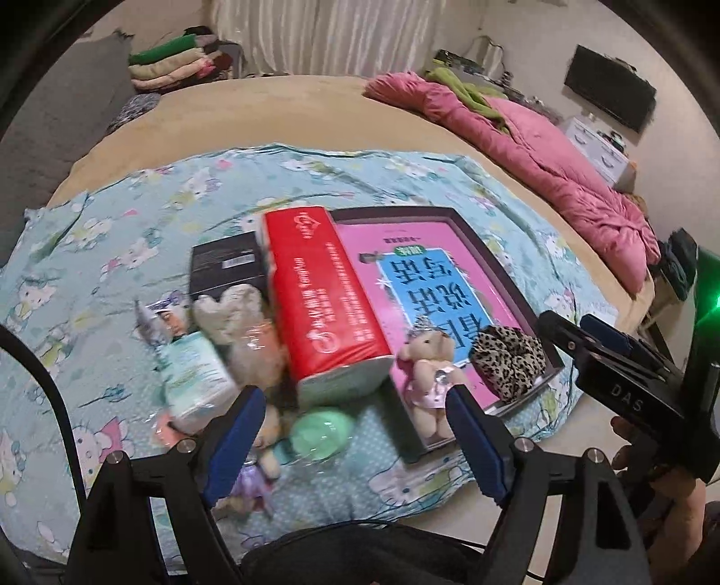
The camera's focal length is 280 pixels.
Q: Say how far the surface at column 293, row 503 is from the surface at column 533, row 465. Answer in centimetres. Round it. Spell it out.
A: Twenty-one centimetres.
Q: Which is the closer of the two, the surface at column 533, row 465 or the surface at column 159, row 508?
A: The surface at column 533, row 465.
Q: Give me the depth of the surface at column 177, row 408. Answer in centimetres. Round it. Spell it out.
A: Fifteen centimetres.
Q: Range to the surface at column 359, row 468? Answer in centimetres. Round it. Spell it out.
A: Twenty-two centimetres.
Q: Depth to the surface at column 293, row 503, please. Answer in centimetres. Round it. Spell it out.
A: Nineteen centimetres.
